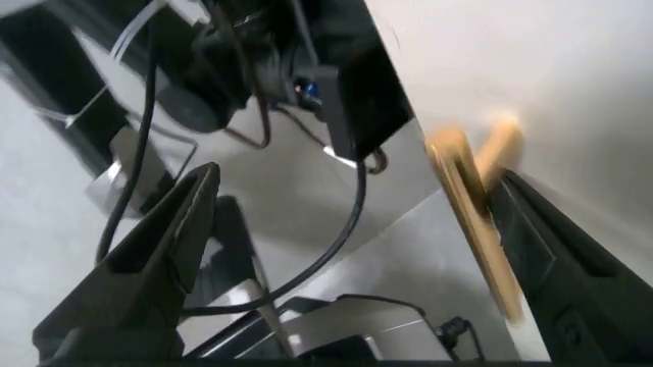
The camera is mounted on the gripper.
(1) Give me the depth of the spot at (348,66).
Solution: As far as I can tell, the spot at (348,66) is 0.201m from the camera.
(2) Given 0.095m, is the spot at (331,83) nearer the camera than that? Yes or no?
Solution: No.
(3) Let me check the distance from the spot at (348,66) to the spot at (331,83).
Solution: Going straight from the spot at (348,66) to the spot at (331,83) covers 0.014m.
